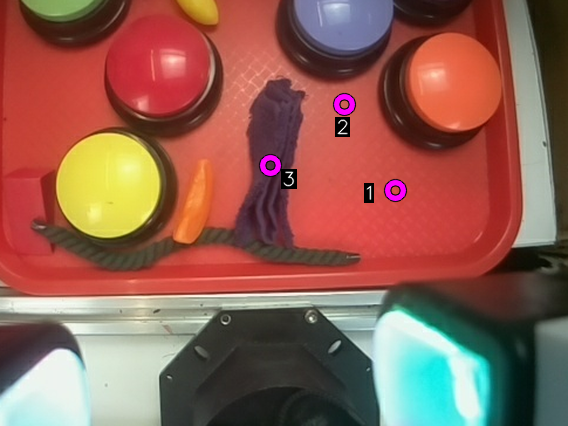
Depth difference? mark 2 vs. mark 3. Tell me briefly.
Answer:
Mark 2 sits 5.6 cm further back.
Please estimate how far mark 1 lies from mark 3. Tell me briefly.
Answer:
It's about 10.9 cm.
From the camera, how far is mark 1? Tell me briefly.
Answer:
Roughly 29.9 cm from the viewpoint.
